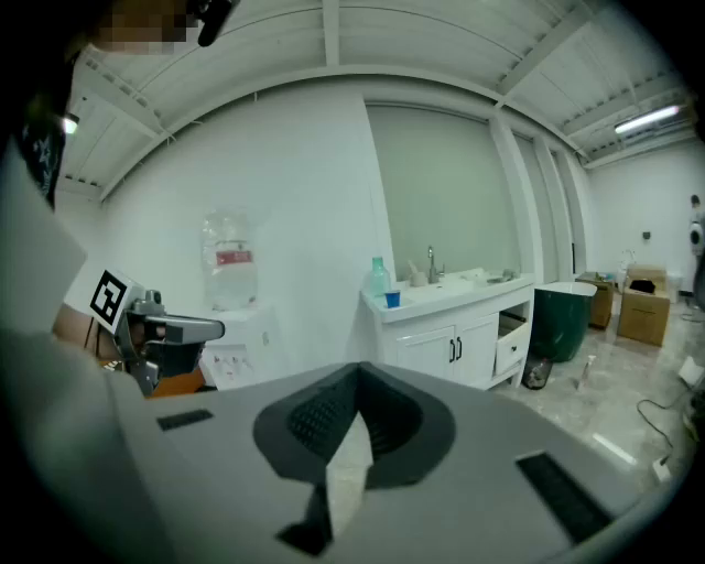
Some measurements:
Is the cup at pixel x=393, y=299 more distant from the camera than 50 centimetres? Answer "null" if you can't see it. Yes.
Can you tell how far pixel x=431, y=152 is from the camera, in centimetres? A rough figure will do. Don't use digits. One hundred twenty-nine centimetres.
